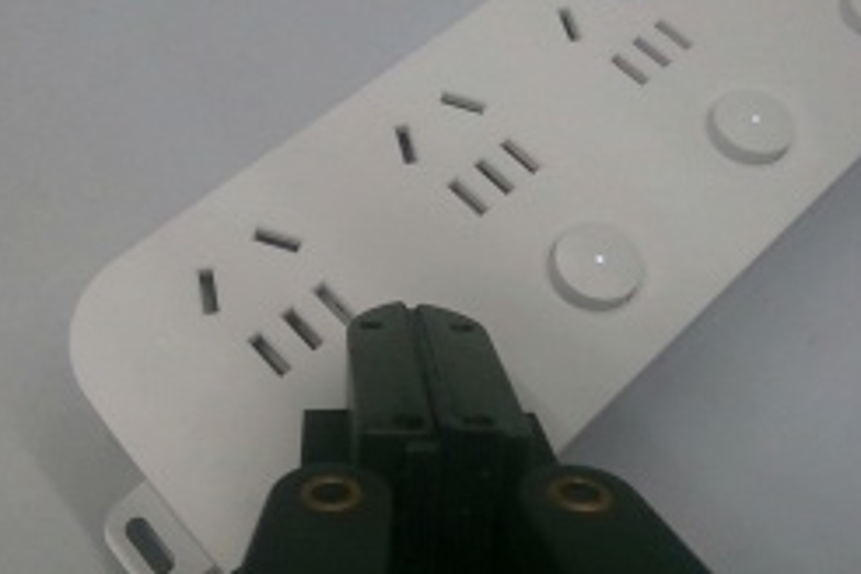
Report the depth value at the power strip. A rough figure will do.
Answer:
Approximately 13 cm.
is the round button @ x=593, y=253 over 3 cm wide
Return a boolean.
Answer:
False
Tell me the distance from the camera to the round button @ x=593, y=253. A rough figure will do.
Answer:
12 cm.
